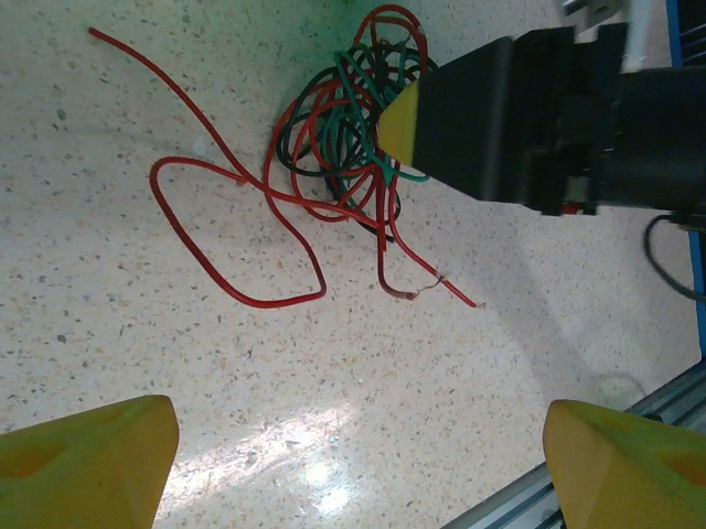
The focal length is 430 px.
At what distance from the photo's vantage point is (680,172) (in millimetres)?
152

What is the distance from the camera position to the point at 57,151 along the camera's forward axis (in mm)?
199

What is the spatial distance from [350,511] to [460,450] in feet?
0.34

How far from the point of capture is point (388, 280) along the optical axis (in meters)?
0.30

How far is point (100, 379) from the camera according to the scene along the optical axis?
0.672 ft

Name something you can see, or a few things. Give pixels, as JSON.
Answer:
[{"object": "red strand", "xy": [210, 237]}]

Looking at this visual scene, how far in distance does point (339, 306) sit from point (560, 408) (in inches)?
7.82

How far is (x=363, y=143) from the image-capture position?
240 millimetres

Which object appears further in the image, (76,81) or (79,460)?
(76,81)

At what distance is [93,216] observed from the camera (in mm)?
206

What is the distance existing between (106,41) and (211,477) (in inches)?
9.14

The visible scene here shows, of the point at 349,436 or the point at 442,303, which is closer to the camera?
the point at 349,436

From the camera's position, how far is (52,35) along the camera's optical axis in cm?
20.0

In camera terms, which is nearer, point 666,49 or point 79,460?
point 79,460

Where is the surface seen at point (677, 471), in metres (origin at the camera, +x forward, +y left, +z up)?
(0.070, -0.053, -0.034)

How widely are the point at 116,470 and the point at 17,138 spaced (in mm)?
186

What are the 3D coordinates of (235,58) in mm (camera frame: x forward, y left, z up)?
(248, 68, 119)

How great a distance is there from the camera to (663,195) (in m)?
0.16
